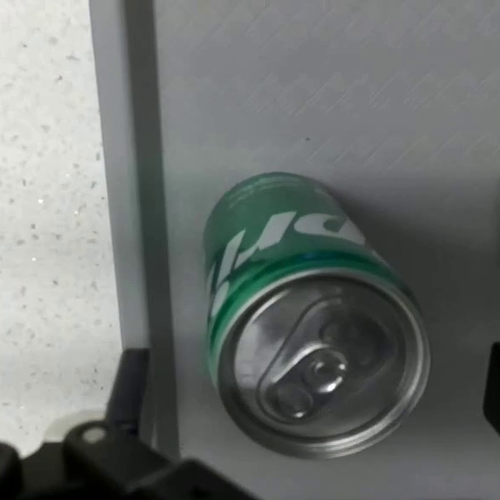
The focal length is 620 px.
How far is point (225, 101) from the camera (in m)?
0.23
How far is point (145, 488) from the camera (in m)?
0.09
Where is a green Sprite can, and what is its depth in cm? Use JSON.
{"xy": [316, 327], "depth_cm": 15.3}
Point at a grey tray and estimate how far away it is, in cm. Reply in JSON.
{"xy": [426, 101], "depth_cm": 23.0}
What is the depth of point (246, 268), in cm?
16.0
